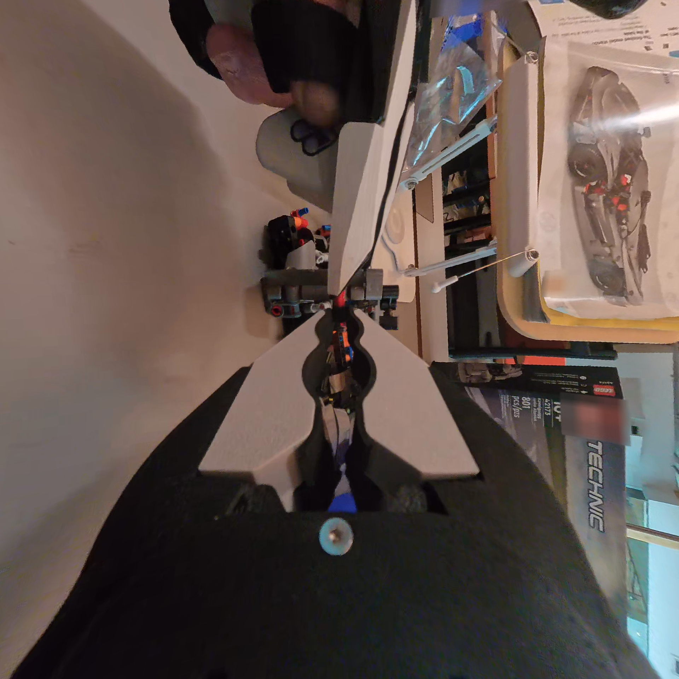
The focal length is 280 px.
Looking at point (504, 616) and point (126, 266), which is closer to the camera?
point (504, 616)

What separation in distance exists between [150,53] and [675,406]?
7212 mm

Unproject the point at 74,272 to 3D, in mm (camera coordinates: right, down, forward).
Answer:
(-134, -34, 144)

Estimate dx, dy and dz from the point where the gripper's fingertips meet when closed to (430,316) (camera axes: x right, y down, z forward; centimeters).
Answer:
(17.5, -2.9, 39.9)

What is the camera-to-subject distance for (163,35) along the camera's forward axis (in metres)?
0.179

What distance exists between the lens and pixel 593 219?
0.278 m

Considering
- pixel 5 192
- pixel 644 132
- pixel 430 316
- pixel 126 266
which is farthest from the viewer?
pixel 430 316

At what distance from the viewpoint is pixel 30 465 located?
13.1 centimetres

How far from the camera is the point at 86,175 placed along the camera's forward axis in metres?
0.148

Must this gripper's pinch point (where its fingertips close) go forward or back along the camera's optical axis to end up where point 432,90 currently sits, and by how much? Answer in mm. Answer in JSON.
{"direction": "forward", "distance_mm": 61}

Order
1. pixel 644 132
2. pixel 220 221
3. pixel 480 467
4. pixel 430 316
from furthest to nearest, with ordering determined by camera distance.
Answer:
pixel 430 316, pixel 644 132, pixel 220 221, pixel 480 467

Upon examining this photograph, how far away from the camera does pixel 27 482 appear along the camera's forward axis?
0.426 ft

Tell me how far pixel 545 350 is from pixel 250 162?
1.270 meters

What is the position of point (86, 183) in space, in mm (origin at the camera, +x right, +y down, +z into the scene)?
(-132, -82, 148)

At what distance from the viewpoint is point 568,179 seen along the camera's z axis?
0.894 feet

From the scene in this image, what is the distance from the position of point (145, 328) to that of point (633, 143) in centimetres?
45.4

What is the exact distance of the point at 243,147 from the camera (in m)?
0.225

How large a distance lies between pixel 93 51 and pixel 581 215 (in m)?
0.387

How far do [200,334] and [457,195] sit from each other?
2125mm

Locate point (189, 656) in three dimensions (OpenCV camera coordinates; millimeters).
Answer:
(-20, 42, 38)

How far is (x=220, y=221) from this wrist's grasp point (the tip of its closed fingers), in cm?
12.6

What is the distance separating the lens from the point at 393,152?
0.137 meters

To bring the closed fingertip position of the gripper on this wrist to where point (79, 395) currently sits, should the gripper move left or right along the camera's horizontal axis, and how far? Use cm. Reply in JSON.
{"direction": "left", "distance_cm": 13.3}

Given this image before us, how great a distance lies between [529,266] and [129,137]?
0.321m

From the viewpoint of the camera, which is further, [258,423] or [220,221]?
[220,221]

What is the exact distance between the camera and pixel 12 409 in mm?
127

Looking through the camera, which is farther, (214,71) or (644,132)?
(644,132)
